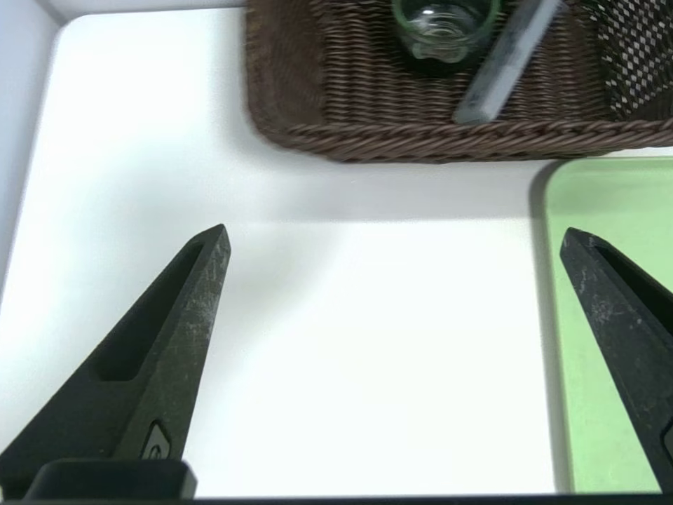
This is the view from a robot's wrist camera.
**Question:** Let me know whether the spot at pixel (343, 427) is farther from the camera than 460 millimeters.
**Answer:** No.

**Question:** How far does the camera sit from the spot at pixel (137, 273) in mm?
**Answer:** Roughly 367 millimeters.

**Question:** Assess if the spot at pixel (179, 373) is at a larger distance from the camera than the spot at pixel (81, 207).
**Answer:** No.

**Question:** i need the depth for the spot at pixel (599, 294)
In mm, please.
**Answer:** Roughly 101 millimeters.

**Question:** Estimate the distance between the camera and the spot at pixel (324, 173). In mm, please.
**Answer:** Roughly 370 millimeters.

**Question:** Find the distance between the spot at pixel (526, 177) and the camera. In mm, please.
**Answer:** Roughly 347 millimeters.

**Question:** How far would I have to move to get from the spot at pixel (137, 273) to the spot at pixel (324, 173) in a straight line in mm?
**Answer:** Roughly 169 millimeters.

